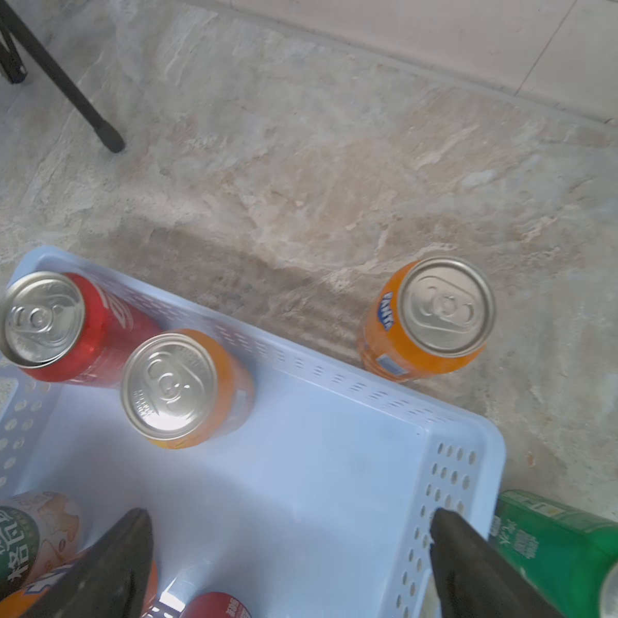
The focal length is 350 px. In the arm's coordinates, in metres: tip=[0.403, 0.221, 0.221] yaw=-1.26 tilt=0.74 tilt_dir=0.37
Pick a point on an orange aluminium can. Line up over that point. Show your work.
Orange aluminium can: at (427, 325)
Spot straight below the gripper: (305, 464)
Offset right in the image ≈ 0.071 m
Offset up in the image ≈ 0.077 m
Image right, in the arm's axes = (cos(yaw), sin(yaw)) = (cos(-1.26), sin(-1.26)) = (0.306, -0.952)
Image up, in the arm's axes = (-sin(yaw), cos(yaw)) = (0.952, 0.306)
Move = offset right · image right + offset up · image up = 0.071 · (0.306, -0.952) + 0.077 · (0.952, 0.306) = (0.095, -0.044) m
New position = tip + move = (0.403, 0.221) + (0.095, -0.044) = (0.498, 0.177) m
Distance to move = √(0.095² + (-0.044)²) = 0.105 m
Lined up already (within 0.02 m)? 0.105 ≥ 0.02, so no
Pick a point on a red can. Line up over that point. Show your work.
Red can: at (70, 331)
Spot straight below the gripper: (305, 464)
Offset right in the image ≈ -0.134 m
Offset up in the image ≈ 0.076 m
Image right, in the arm's axes = (cos(yaw), sin(yaw)) = (cos(-1.26), sin(-1.26)) = (0.306, -0.952)
Image up, in the arm's axes = (-sin(yaw), cos(yaw)) = (0.952, 0.306)
Move = offset right · image right + offset up · image up = -0.134 · (0.306, -0.952) + 0.076 · (0.952, 0.306) = (0.031, 0.151) m
New position = tip + move = (0.403, 0.221) + (0.031, 0.151) = (0.434, 0.372) m
Distance to move = √(0.031² + 0.151²) = 0.154 m
Lined up already (within 0.02 m)? 0.154 ≥ 0.02, so no
